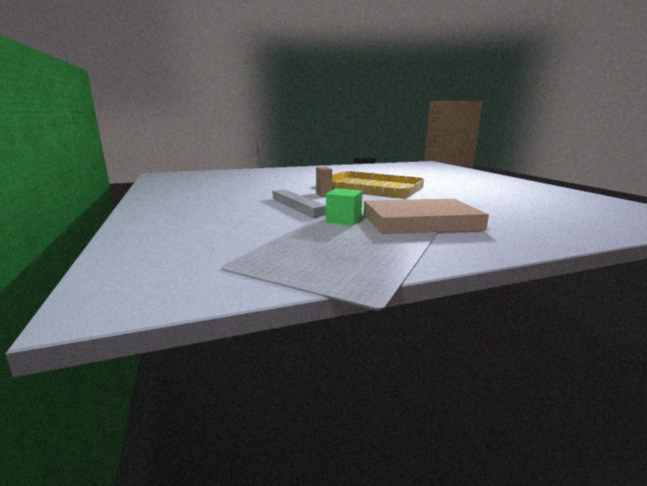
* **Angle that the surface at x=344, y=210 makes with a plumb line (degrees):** 0°
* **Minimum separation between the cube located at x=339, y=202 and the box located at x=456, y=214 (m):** 0.010 m
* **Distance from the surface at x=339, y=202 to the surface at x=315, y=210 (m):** 0.068 m
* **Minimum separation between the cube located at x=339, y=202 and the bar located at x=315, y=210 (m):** 0.015 m
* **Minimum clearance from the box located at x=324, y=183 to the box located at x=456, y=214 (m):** 0.179 m
